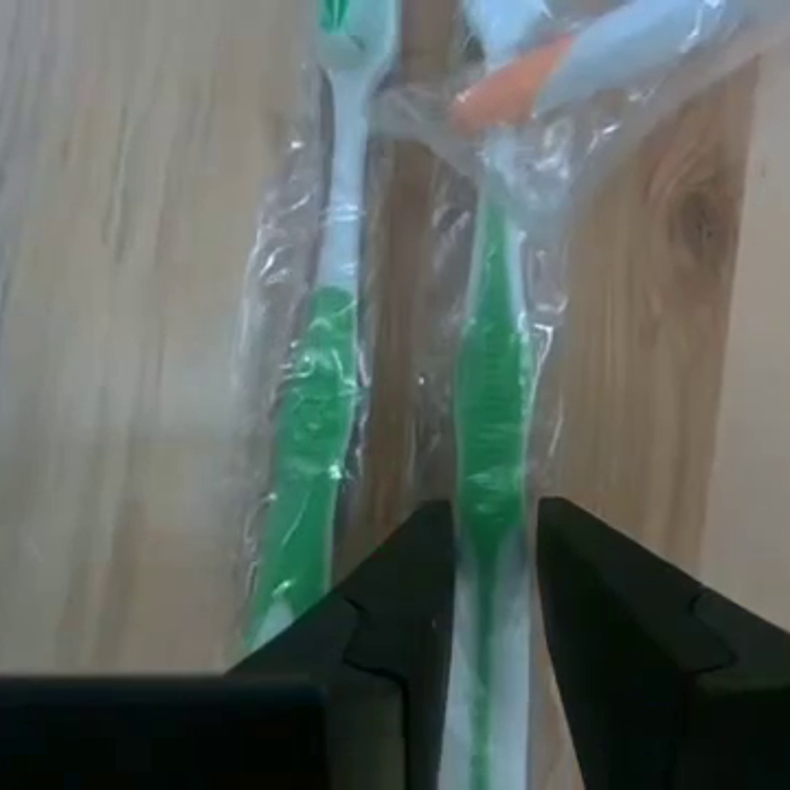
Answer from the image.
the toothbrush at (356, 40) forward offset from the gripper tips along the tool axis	1.5 in.
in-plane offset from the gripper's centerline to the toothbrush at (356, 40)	Left by 0.9 in, up by 2.8 in.
